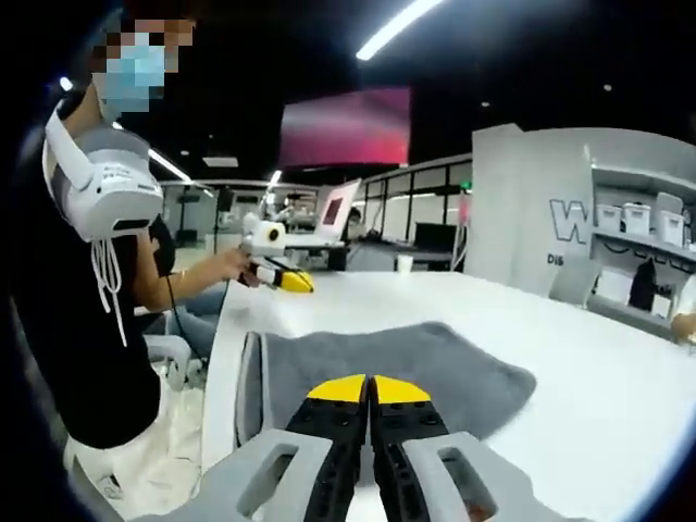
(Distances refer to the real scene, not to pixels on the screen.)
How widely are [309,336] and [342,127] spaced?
0.80m

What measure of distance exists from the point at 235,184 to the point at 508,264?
6.48 metres

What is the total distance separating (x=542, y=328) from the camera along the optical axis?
44.9 centimetres

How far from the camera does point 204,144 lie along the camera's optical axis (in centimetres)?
306.9

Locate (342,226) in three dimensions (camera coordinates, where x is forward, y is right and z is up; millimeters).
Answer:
(807, -71, 161)

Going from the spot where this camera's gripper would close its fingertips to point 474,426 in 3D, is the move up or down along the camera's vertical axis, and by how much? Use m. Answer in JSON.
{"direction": "down", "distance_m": 0.098}

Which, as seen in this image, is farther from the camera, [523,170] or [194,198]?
[194,198]

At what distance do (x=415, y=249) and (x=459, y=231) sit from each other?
626mm

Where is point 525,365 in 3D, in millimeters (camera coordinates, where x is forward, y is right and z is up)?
(295, 279, -160)

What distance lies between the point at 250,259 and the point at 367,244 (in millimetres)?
2602

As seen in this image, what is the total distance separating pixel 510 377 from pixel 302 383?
0.26 meters

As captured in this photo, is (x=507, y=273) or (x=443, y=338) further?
(x=507, y=273)

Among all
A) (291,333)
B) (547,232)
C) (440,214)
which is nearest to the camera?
(291,333)

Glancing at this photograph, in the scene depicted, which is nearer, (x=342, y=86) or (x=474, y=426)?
(x=474, y=426)

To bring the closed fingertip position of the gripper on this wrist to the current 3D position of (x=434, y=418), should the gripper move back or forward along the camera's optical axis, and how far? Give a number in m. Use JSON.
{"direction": "back", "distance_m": 0.057}

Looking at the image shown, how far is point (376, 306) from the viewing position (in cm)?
58.1

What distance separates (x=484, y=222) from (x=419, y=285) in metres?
2.22

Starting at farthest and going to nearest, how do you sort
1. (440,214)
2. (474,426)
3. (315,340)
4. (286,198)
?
(286,198) > (440,214) > (315,340) > (474,426)

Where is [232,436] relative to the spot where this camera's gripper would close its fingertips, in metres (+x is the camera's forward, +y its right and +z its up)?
(0.019, -0.131, -0.097)

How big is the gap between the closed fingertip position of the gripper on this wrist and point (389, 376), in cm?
14.3

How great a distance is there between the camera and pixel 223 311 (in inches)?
16.79

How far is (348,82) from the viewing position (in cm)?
189.7

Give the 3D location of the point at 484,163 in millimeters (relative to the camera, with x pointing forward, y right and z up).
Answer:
(2445, 1590, 1410)

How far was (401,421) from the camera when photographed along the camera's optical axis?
72mm

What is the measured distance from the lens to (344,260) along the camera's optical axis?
3.379 feet

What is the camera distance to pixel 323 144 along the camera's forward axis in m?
0.82

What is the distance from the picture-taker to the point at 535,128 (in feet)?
5.96
